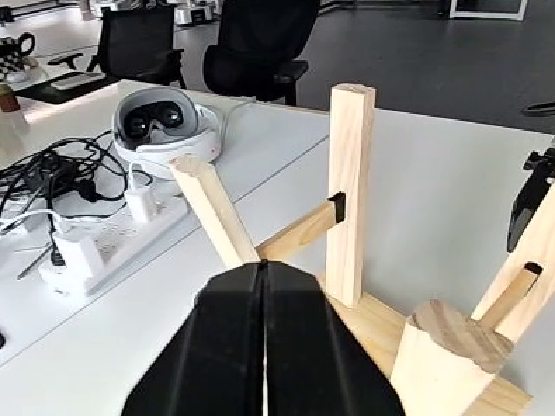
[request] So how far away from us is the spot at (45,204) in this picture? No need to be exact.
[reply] About 27 inches
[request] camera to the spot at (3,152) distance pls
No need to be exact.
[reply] About 38 inches
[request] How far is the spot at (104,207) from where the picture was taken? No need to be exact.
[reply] About 28 inches
